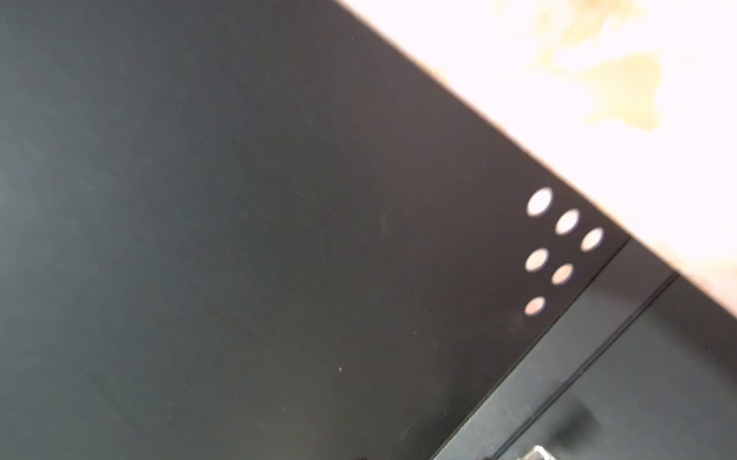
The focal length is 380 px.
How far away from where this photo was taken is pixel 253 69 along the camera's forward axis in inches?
3.25

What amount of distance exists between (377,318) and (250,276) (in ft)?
0.133

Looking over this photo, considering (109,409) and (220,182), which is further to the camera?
(109,409)

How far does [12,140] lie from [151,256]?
2.9 centimetres

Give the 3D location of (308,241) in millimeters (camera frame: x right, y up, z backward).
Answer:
(-15, -3, -103)

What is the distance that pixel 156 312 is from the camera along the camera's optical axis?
10.2 cm

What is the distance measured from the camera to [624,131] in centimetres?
14.0

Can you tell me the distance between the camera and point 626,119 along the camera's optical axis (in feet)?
0.459

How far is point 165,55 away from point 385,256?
65mm

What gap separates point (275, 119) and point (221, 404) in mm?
83

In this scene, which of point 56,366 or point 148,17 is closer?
point 148,17

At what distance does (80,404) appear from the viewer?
0.109 m

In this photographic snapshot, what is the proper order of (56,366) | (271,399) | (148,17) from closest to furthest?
(148,17)
(56,366)
(271,399)

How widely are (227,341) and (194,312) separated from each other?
12 mm

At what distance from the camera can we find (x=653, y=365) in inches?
4.61

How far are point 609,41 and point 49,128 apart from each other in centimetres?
18.1

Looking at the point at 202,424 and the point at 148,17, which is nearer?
the point at 148,17

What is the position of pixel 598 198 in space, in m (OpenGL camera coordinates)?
(0.093, 0.012, -0.143)

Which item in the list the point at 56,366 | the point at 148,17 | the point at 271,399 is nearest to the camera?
the point at 148,17

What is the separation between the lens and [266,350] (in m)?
0.116

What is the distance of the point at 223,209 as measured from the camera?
94mm

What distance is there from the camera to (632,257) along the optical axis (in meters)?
0.129

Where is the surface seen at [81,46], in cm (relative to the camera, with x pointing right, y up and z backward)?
(-4.8, 2.9, -7.6)
